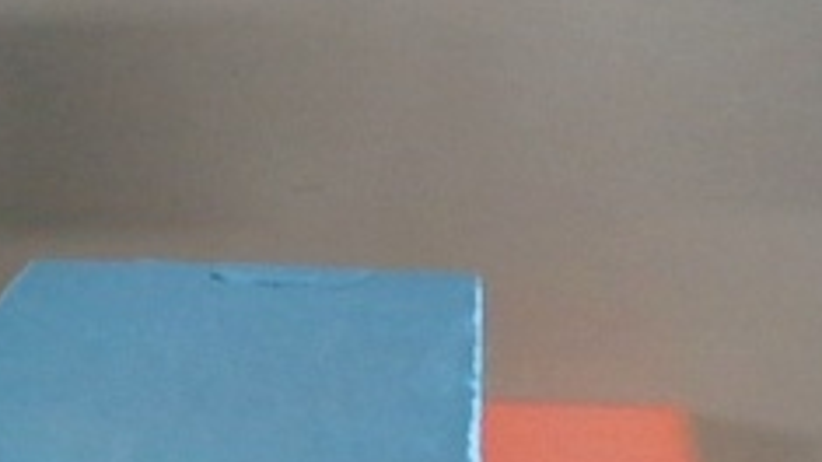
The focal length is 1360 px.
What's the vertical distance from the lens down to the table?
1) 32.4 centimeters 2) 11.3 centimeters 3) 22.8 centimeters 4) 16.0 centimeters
1) 32.4 centimeters
